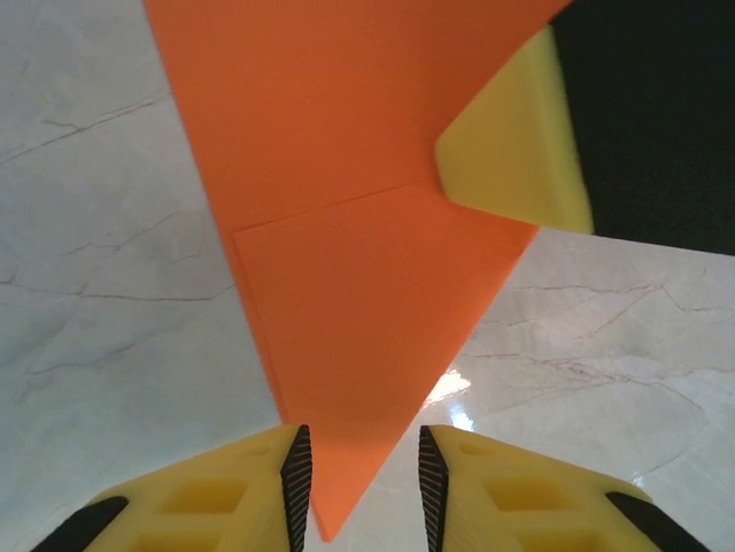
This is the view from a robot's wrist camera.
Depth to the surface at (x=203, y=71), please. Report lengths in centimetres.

About 12 cm

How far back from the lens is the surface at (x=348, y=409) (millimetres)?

About 133 mm

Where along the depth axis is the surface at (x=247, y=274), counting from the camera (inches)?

About 5 in

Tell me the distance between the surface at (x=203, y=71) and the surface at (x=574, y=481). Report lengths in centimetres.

About 12 cm

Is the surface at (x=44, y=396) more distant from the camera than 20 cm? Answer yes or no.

No

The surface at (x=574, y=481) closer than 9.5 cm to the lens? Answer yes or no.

Yes

